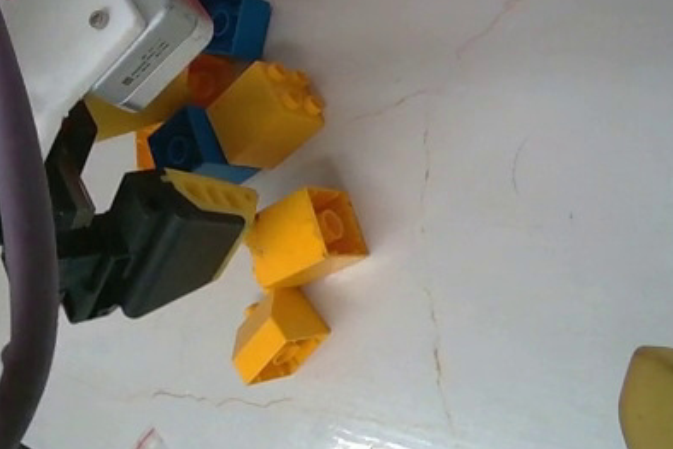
the studs-up brick at x=267, y=115 width across ... 5.1 cm
distance from the studs-up brick at x=267, y=115 to the lego at x=308, y=238 ... 5.8 cm
distance from camera to the lego at x=308, y=238 ... 27.5 cm
